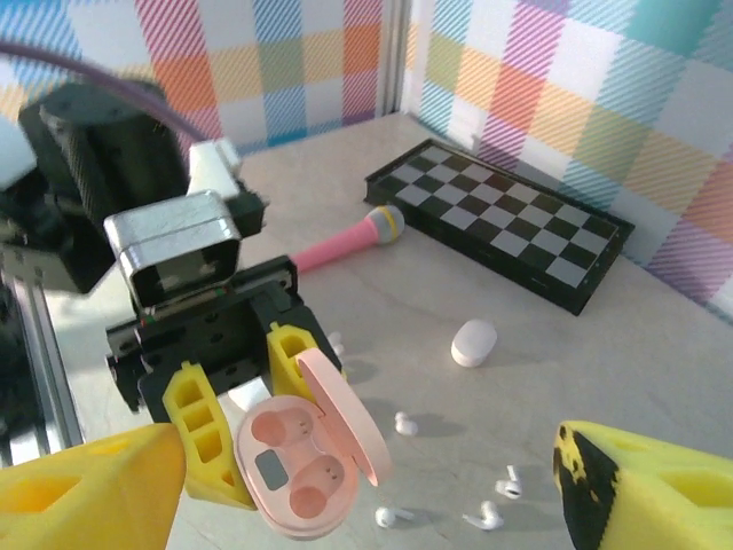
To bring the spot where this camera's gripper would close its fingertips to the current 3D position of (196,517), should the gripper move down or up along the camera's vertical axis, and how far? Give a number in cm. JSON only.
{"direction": "down", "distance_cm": 17.4}

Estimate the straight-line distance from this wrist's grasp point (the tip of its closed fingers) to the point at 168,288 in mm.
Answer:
119

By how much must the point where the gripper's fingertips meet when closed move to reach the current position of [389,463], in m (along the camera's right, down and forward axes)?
(0.008, 0.030, 0.063)

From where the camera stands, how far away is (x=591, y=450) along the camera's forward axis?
78 millimetres

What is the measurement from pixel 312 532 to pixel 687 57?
0.65 metres

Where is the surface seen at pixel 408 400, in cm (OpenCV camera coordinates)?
(5.0, 13.1, 47.6)

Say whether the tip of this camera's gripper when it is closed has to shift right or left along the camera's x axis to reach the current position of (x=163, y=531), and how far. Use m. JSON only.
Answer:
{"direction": "left", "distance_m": 0.039}

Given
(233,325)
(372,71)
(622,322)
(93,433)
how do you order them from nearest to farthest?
1. (233,325)
2. (93,433)
3. (622,322)
4. (372,71)

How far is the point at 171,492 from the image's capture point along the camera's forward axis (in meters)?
0.09

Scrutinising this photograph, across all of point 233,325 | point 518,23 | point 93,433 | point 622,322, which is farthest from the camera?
point 518,23

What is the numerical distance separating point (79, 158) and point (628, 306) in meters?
0.62

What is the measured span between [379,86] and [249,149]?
12.40 inches

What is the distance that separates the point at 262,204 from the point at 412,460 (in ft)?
1.09

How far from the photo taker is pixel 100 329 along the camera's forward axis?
0.52 meters

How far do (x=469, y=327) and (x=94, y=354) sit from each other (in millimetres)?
423

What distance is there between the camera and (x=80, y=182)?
20.8cm

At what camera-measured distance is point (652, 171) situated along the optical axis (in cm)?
60.2

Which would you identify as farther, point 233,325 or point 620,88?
point 620,88

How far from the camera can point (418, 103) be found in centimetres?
93.1

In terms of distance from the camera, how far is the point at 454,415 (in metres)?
0.47

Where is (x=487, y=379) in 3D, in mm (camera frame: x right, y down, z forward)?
(140, 114, 497)

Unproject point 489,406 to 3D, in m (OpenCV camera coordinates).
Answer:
(0.136, 0.137, 0.474)

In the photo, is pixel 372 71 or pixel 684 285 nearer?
pixel 684 285

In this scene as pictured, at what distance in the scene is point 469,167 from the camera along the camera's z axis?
728 mm

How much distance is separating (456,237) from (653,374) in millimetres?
287

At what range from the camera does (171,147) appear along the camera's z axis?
0.23 m

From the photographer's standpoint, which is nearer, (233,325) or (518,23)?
(233,325)
